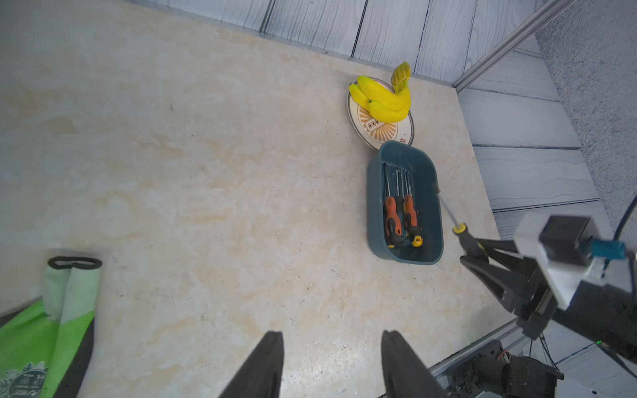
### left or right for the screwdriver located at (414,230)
right

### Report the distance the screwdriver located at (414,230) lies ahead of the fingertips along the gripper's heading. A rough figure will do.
34cm

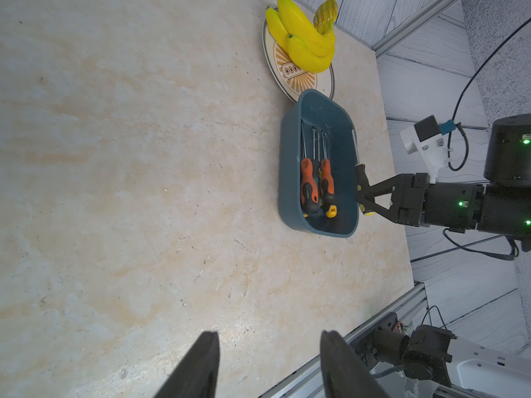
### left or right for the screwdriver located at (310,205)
right

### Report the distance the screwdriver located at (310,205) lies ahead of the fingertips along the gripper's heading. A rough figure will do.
27cm

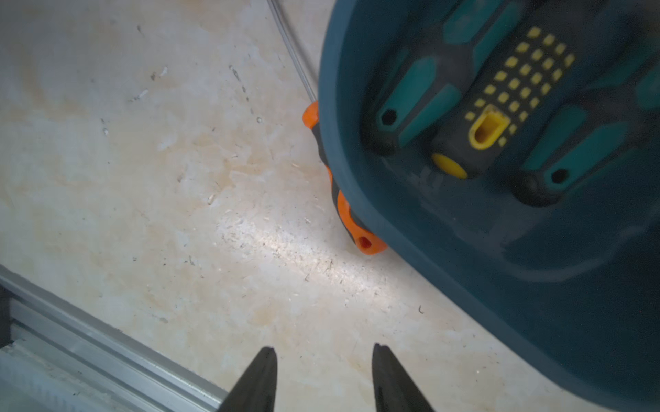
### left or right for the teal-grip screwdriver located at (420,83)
right

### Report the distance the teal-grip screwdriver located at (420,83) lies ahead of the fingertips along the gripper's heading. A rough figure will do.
4cm

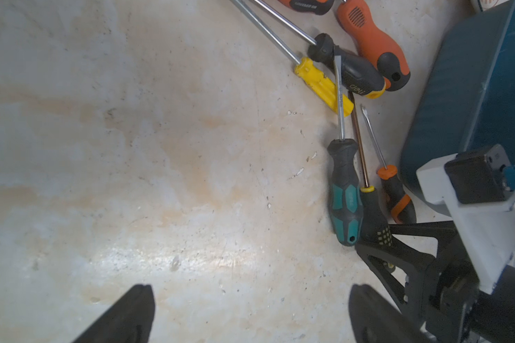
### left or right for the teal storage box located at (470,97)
right

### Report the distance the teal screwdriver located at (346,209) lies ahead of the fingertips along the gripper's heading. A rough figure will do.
11cm

